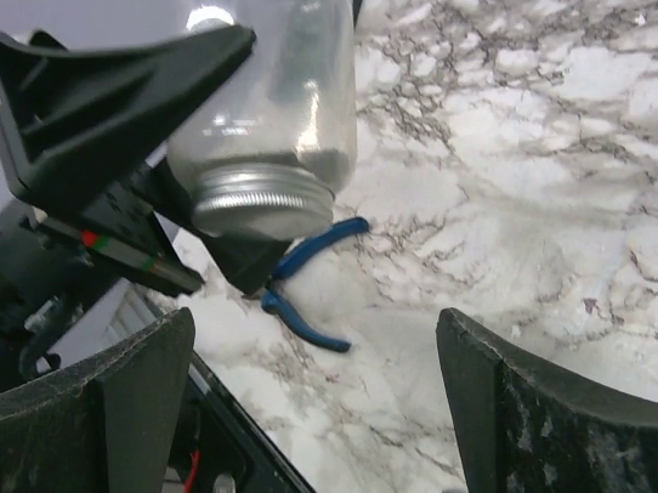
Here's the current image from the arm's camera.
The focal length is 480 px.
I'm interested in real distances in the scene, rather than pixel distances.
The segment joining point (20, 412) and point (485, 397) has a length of 8.8 centimeters.
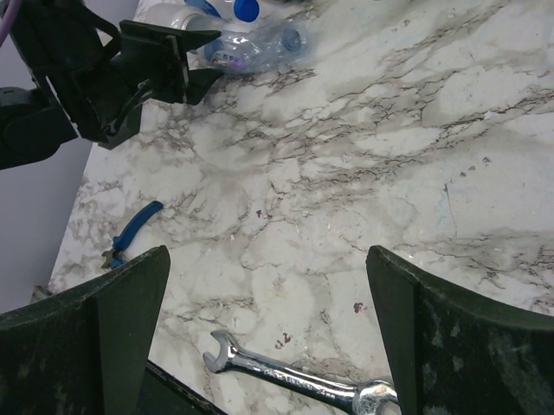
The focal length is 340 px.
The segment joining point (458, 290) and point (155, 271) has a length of 10.6 centimeters.
